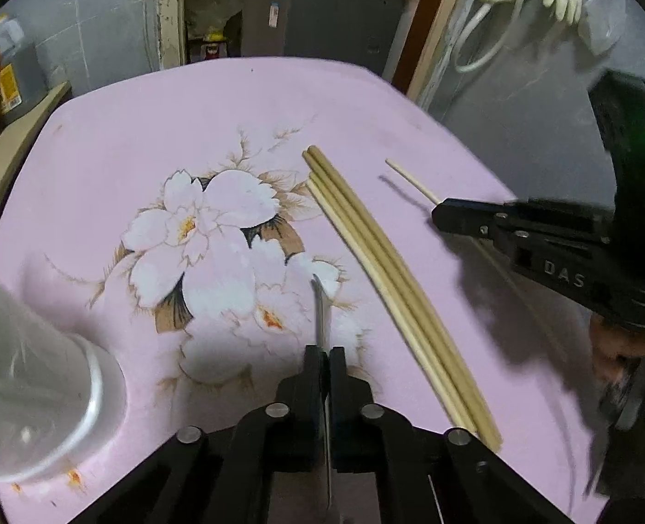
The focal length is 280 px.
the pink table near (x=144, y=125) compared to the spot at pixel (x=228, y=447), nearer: the spot at pixel (x=228, y=447)
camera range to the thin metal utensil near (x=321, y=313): 14.0 cm
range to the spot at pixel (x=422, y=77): 71.3 cm
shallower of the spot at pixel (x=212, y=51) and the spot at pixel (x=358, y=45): the spot at pixel (x=358, y=45)
